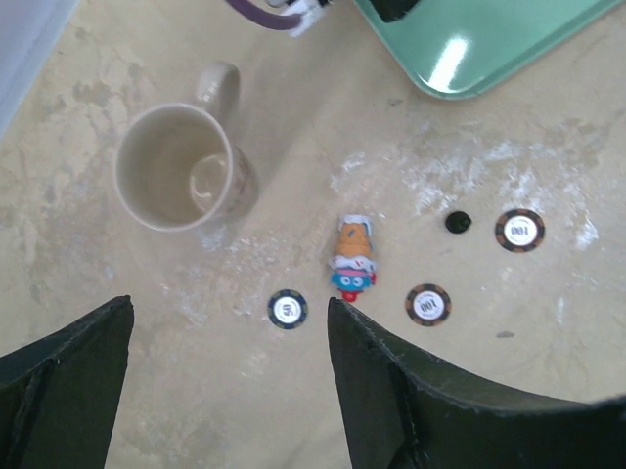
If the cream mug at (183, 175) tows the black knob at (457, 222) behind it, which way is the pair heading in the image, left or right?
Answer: left
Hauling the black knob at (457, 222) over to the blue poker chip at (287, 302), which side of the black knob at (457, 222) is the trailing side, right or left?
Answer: right
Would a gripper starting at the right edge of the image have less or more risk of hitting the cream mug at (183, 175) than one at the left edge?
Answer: less
